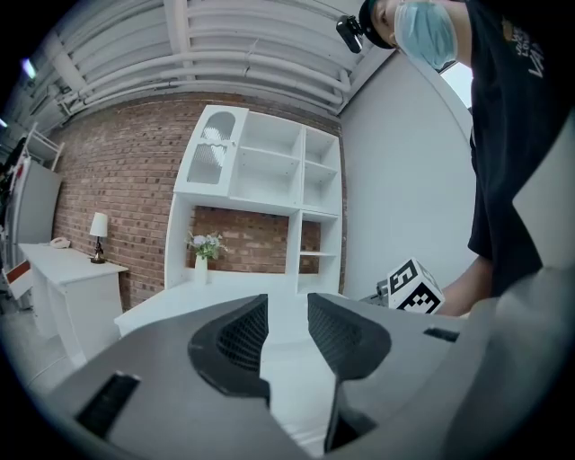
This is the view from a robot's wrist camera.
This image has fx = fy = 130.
### Farther one, pixel (311,229) or pixel (265,115)?
pixel (311,229)

### how far apart pixel (265,115) and pixel (311,229)
Answer in cm.
94.3

### Where along the depth axis is pixel (169,260), counting from the camera, in cm?
56.8

### Depth reading at pixel (282,133), in cm?
93.8

### Pixel (282,133) to pixel (169,260), how far, in cm?
114.5

### So how far away from us is pixel (239,269) in this picture, in cm?
93.8

### Could you estimate how far pixel (285,270) is from the camera, in cm?
103.8

### What depth does the camera see pixel (378,225) at, in cm?
93.0

